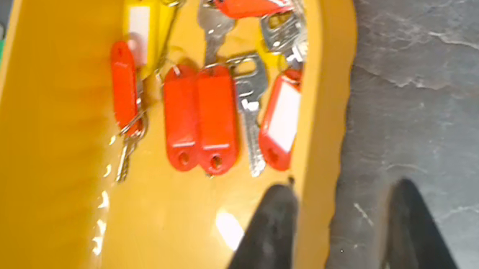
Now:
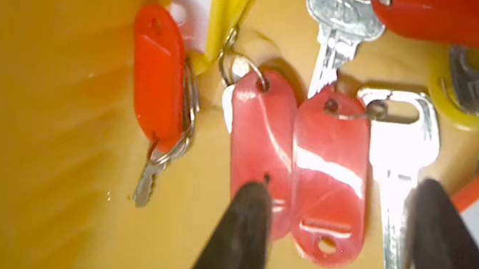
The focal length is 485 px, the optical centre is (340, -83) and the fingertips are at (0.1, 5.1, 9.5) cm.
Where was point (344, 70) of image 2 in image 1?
[218, 53]
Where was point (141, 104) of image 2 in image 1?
[116, 107]
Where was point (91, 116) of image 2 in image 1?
[87, 120]
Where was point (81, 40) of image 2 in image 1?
[80, 73]
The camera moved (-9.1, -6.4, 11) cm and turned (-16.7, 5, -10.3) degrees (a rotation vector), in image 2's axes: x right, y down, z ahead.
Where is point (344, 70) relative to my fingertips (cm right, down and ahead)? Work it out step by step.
Same point in image 1: (218, 53)
Lens distortion: small
With the camera's turn undone = (218, 53) rotated by (16.7, -5, 10.3) degrees = (167, -117)
Disparity in y = -117 - 70 = -187 px
Pixels from centre = -117 - (-83) = -34 px
Depth = (focal length · move down - pixels from centre · move ahead) / disparity = (485 · (-6.4) - (-34) · 11) / (-187) = (-3104 - (-374)) / (-187) = -2730 / (-187) = 14.6 cm
Right of the camera ≈ 0.1 cm
Down from the camera ≈ 4.3 cm
Offset = (right, down, depth) - fingertips = (0.1, 4.3, 14.6) - (0.1, 5.1, 9.5) = (0.0, -0.8, 5.1) cm
Is that point where the fingertips would close? no
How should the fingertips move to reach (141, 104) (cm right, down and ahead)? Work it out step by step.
Same point in image 1: (116, 107)
Lens distortion: small
With the camera's turn undone = (116, 107) rotated by (16.7, -5, 10.3) degrees = (59, -83)
Disparity in y = -83 - 104 = -187 px
Pixels from centre = -83 - (-83) = 0 px
Depth = (focal length · move down - pixels from centre · move ahead) / disparity = (485 · (-6.4) - 0 · 11) / (-187) = (-3104 - 0) / (-187) = -3104 / (-187) = 16.6 cm
Right of the camera ≈ -6.8 cm
Down from the camera ≈ 6.0 cm
Offset = (right, down, depth) - fingertips = (-6.8, 6.0, 16.6) - (0.1, 5.1, 9.5) = (-6.9, 0.9, 7.1) cm
Is that point where the fingertips would close? no
